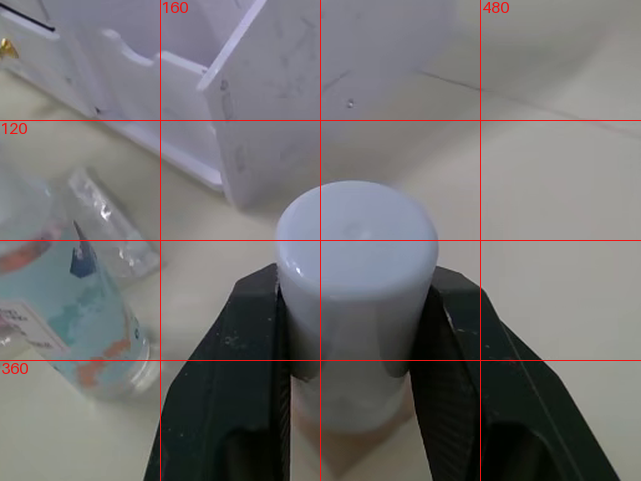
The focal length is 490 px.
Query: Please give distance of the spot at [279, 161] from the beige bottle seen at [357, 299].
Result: 15.7 cm
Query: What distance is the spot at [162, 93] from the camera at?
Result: 20.5 cm
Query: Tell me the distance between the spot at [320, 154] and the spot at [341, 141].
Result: 1.3 cm
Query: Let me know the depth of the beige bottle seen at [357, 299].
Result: 6.9 cm
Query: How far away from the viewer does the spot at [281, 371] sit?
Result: 6.8 cm
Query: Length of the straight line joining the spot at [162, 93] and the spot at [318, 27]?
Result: 7.1 cm
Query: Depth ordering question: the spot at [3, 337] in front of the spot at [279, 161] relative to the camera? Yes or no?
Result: Yes
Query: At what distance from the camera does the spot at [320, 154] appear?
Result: 22.2 cm
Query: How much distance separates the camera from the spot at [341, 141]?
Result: 22.7 cm
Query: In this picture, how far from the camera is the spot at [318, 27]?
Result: 19.9 cm
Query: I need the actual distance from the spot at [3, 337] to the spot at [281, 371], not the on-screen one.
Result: 15.0 cm
